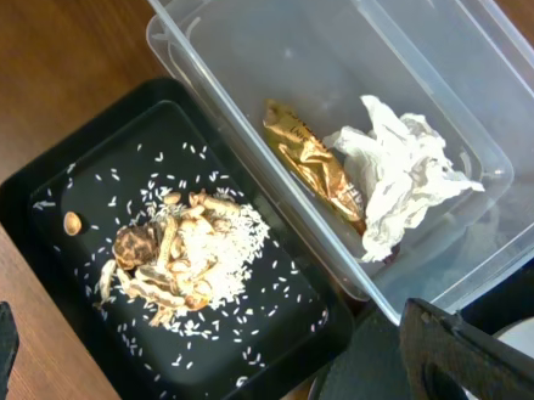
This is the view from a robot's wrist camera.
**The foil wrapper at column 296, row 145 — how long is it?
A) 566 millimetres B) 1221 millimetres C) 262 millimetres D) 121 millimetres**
D)

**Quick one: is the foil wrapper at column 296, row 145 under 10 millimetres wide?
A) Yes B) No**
B)

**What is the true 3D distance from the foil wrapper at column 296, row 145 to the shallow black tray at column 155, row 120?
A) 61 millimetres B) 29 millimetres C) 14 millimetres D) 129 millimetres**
D)

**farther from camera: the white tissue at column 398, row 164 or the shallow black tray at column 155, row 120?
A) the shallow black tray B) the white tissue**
A)

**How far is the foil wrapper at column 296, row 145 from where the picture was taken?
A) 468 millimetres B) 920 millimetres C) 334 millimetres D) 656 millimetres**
C)

